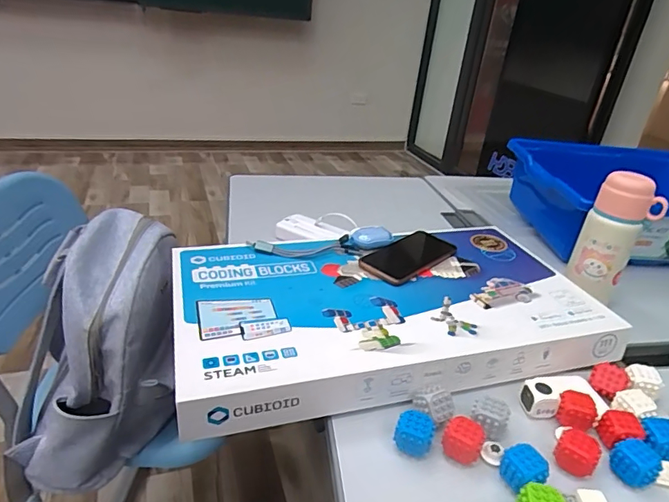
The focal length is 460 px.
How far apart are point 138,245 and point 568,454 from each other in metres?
0.58

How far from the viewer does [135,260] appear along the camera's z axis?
632 millimetres

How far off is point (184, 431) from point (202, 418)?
2.2 cm

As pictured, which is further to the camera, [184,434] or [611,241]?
[611,241]

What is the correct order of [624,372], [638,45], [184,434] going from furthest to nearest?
1. [638,45]
2. [624,372]
3. [184,434]

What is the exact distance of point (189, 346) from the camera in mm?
487

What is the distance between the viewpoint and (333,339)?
1.709 ft

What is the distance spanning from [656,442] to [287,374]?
381mm

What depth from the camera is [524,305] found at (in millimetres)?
622

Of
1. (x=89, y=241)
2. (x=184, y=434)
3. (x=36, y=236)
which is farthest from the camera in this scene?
(x=36, y=236)

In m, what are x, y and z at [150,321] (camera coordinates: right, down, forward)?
(-0.261, 0.100, 0.657)

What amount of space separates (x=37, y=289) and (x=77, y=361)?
32.0cm

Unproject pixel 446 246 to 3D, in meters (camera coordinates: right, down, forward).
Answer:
(0.178, -0.007, 0.733)

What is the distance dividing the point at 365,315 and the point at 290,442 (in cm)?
76.9

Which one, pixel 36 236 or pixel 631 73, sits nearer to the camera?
pixel 36 236

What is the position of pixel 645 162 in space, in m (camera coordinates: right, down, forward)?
(0.694, -0.198, 1.033)

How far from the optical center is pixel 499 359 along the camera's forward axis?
53.4cm

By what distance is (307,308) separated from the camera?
1.875 ft

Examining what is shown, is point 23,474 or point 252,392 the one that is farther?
point 23,474

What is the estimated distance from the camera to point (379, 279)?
64.5 centimetres

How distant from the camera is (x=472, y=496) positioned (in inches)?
17.11

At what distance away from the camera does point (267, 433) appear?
3.939 feet

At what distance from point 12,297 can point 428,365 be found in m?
0.70
